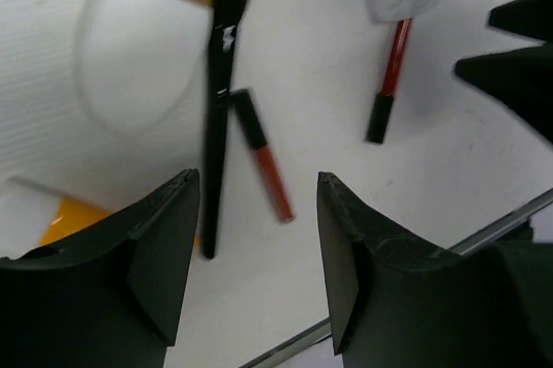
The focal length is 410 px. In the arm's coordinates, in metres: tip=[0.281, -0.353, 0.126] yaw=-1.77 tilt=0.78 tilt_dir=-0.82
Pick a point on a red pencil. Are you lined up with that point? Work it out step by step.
Red pencil: pixel (383, 103)
Spot straight below the gripper: (172, 119)
Error right in the picture: about 0.156 m
Error up in the picture: about -0.004 m
Picture right, in the arm's axes = (cos(yaw), sin(yaw)) = (cos(-1.77), sin(-1.77)) = (-0.198, -0.980)
Picture up, in the arm's axes = (-sin(yaw), cos(yaw)) = (0.980, -0.198)
Move = error right * picture right + error up * picture up = 0.156 * (-0.198, -0.980) + (-0.004) * (0.980, -0.198) = (-0.035, -0.152) m
Target = tip + move = (0.281, -0.353) + (-0.035, -0.152) = (0.246, -0.505) m
Length of the move = sqrt((-0.035)^2 + (-0.152)^2) = 0.156 m
Lined up (within 0.02 m)? 0.156 >= 0.02, so no
